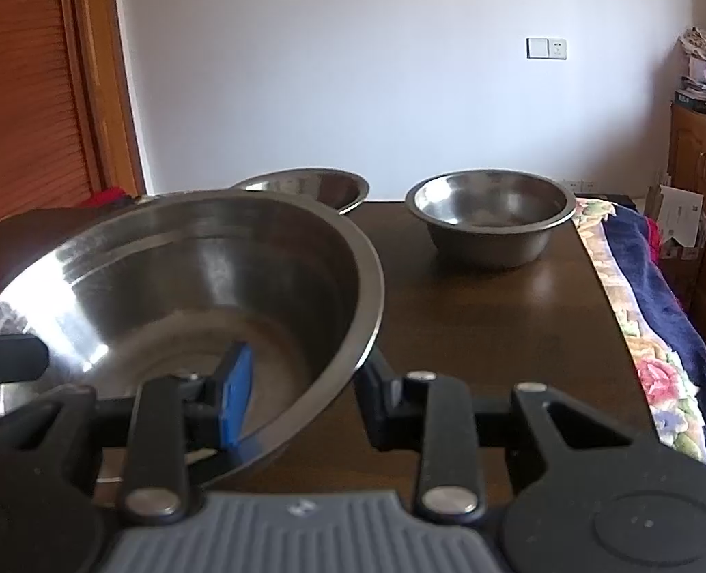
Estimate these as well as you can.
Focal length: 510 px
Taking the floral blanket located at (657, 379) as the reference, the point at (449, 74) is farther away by 1.327m.
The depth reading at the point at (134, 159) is 2.381m.
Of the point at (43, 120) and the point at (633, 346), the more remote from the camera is the point at (43, 120).
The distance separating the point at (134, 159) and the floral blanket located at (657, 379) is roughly 2.486m.
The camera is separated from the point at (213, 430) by 0.093m.
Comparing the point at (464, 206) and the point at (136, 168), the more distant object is the point at (136, 168).
